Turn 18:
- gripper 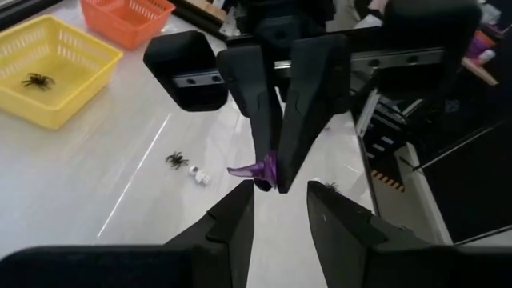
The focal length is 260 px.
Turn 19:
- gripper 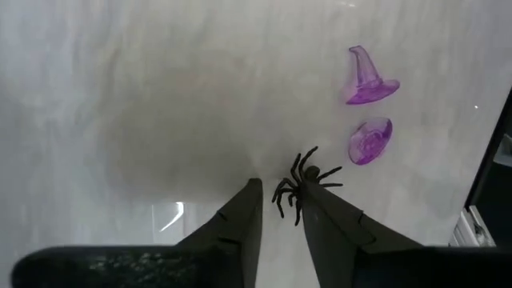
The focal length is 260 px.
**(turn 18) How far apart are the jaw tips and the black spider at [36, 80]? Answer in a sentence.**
The separation between the fingertips and the black spider at [36, 80] measures 0.415 m.

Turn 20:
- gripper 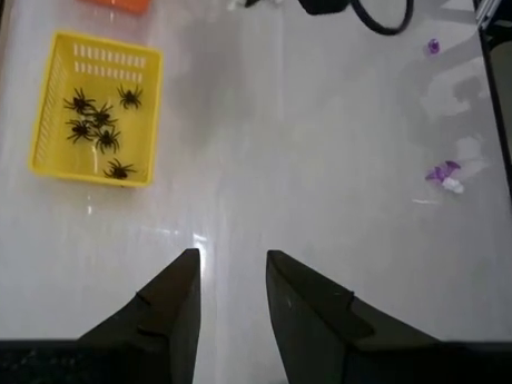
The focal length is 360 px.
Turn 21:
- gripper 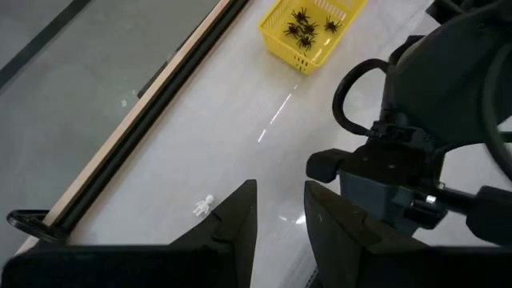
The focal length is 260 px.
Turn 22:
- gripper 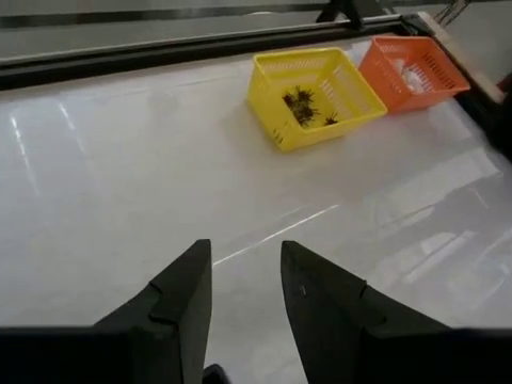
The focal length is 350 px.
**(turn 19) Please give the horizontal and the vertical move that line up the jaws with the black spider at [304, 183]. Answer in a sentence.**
The alignment correction needed for the black spider at [304, 183] in the tool frame is 0.008 m to the right and 0.007 m up.

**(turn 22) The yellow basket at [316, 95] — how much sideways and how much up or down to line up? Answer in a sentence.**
The in-plane displacement between the gripper axis and the yellow basket at [316, 95] amounts to 0.127 m to the right and 0.023 m up.

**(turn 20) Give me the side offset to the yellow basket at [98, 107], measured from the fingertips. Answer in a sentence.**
The lateral shift required before the jaws line up with the yellow basket at [98, 107] is 0.129 m to the left.

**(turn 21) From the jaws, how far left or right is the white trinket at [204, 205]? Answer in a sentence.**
I need to move sideways to line up with the white trinket at [204, 205], and the move is 0.089 m to the left.

